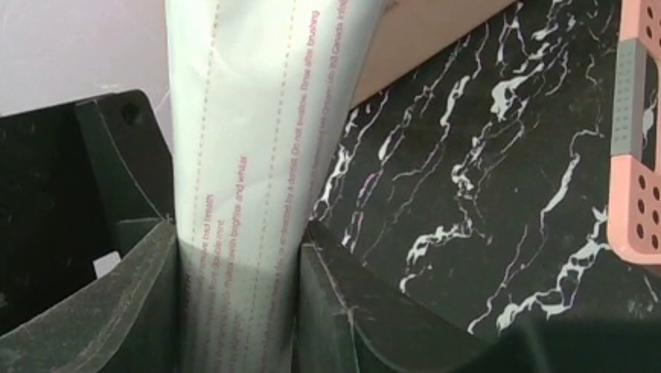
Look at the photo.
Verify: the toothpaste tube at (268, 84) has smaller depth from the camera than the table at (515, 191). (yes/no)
yes
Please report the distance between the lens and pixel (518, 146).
approx. 55.1cm
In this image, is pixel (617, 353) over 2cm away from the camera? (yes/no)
yes
